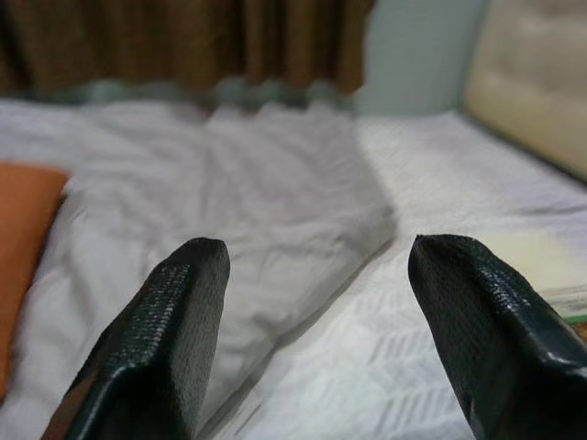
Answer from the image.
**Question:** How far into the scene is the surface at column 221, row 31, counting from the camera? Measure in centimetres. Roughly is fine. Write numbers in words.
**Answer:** Ninety-four centimetres.

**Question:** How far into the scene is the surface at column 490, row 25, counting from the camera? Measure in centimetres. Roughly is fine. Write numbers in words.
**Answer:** One hundred one centimetres.

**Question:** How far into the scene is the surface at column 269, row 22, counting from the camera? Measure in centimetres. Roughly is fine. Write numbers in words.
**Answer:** Ninety-four centimetres.

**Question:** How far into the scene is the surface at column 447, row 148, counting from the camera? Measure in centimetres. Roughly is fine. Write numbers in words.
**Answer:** Ninety-six centimetres.

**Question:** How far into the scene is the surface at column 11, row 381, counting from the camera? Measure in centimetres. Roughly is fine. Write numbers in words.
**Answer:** Thirty-four centimetres.

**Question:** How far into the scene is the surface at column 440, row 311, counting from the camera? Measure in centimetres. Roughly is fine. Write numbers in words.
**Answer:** Nine centimetres.

